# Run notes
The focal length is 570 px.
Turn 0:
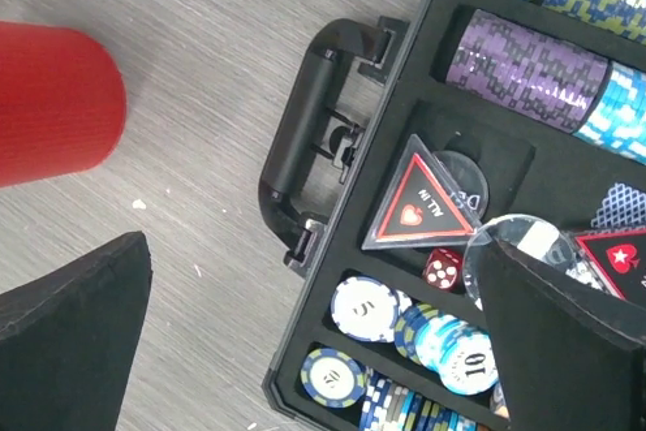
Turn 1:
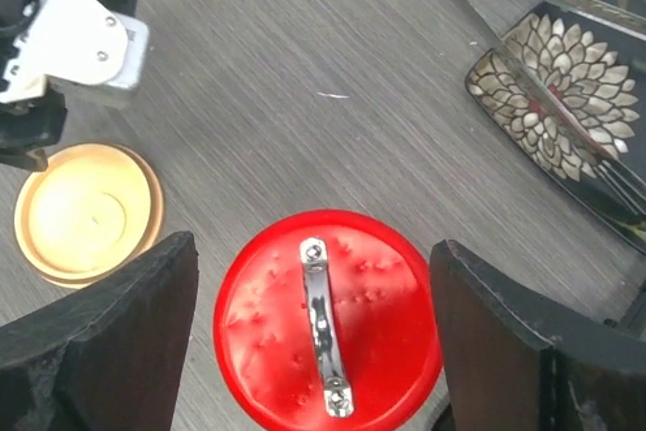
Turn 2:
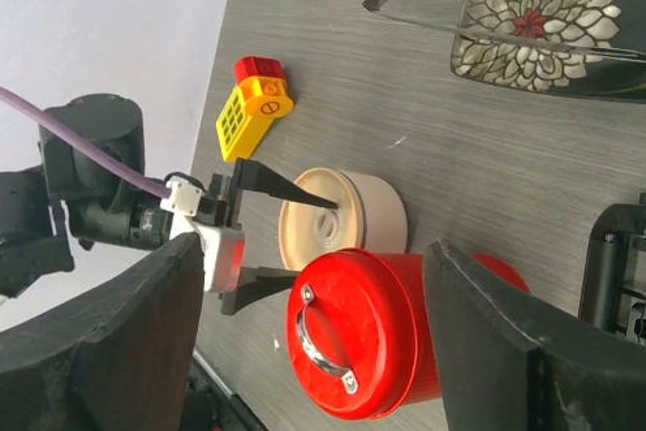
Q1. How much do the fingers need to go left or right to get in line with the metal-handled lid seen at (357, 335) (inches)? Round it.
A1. Maybe 1 inch right.

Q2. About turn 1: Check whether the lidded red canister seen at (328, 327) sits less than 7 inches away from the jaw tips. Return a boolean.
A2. True

